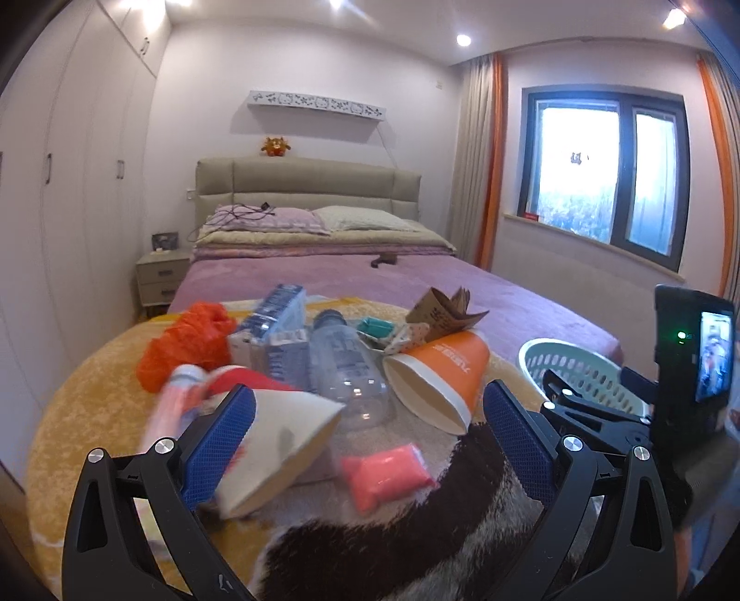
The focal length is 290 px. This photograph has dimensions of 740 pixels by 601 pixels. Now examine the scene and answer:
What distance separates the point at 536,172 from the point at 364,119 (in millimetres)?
1559

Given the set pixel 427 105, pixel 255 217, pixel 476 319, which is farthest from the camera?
pixel 427 105

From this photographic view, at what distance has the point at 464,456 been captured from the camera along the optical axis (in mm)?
205

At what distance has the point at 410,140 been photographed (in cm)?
234.0

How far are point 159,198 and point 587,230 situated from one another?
326.9 centimetres

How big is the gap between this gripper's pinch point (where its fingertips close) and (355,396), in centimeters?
9.5

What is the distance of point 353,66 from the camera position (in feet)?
5.96

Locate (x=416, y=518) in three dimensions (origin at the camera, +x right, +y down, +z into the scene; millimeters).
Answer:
(31, 143, 151)

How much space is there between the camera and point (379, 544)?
5.19 inches

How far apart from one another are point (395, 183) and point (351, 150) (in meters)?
0.48

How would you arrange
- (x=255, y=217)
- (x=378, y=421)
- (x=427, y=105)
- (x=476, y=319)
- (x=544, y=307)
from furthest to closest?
(x=427, y=105) → (x=255, y=217) → (x=544, y=307) → (x=476, y=319) → (x=378, y=421)

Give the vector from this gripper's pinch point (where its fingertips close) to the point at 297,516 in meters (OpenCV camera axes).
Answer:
(-0.048, 0.103, 0.014)

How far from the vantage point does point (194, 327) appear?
9.40 inches

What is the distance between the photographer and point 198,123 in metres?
1.56

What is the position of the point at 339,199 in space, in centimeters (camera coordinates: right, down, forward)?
(-24.2, -83.5, 209.6)

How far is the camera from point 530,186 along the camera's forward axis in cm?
202.0

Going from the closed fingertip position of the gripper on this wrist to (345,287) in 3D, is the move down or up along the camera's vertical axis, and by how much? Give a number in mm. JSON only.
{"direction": "up", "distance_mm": 109}

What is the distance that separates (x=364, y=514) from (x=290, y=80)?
100.97 inches

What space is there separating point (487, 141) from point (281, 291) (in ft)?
8.31

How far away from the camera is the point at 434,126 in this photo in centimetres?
236.7

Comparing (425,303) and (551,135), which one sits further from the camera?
(551,135)

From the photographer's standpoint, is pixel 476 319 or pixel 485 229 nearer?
pixel 476 319

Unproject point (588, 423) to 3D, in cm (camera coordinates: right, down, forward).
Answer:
(11.8, 6.3, 11.0)

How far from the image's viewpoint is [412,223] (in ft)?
7.32

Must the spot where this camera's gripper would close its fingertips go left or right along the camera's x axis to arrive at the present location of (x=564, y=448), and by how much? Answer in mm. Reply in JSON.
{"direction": "right", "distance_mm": 55}

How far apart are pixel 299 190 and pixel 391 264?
0.99m

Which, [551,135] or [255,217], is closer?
[255,217]
